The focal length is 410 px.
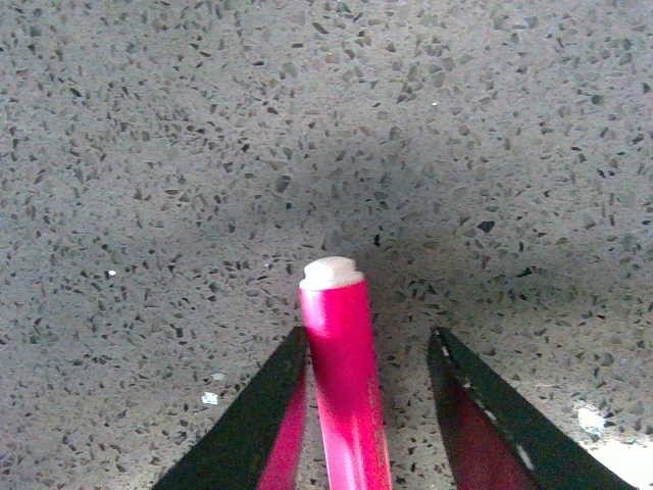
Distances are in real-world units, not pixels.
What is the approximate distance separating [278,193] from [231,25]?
0.045m

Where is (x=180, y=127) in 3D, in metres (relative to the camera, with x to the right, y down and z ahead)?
(-0.039, -0.033, 0.108)

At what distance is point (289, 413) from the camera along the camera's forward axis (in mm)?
78

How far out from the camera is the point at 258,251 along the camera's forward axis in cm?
10.8

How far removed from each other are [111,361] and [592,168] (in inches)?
5.41

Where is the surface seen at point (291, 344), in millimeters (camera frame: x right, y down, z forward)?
(-8, 21, 91)

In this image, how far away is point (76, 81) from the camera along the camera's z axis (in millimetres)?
110

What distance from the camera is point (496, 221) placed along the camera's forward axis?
10.2 centimetres

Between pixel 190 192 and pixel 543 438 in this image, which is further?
pixel 190 192

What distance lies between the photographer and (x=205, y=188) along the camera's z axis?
10.8 centimetres

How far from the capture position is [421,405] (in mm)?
107

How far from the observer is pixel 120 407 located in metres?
0.115

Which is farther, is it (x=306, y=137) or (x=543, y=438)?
(x=306, y=137)

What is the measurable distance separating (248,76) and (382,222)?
0.168 feet

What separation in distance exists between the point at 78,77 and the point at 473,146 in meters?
0.107

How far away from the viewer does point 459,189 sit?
102mm

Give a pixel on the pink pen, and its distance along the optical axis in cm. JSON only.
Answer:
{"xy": [345, 379], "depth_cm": 9.2}
